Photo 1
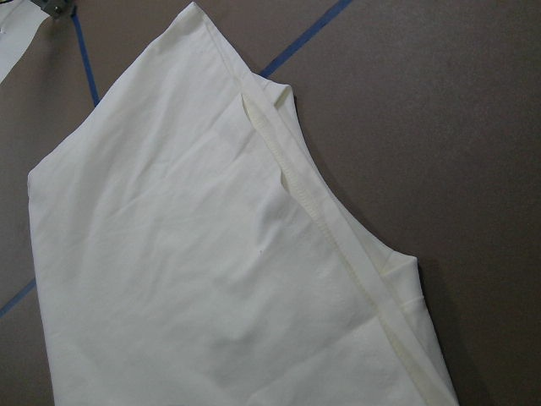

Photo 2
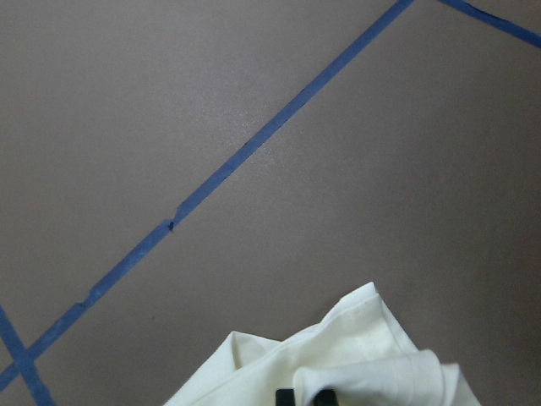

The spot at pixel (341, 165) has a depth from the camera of 26.0 cm.
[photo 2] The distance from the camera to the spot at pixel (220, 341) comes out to 22.8 cm.
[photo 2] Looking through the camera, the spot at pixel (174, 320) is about 23.8 cm away.
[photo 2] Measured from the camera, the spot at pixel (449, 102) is 26.3 cm away.
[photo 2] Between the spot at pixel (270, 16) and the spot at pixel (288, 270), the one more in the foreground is the spot at pixel (288, 270).
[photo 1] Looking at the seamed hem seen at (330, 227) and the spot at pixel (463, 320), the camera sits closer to the spot at pixel (463, 320).
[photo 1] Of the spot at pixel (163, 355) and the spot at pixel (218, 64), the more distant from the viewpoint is the spot at pixel (218, 64).
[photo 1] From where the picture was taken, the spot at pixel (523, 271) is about 20.1 cm away.
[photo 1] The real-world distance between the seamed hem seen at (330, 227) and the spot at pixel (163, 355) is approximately 17.3 cm.
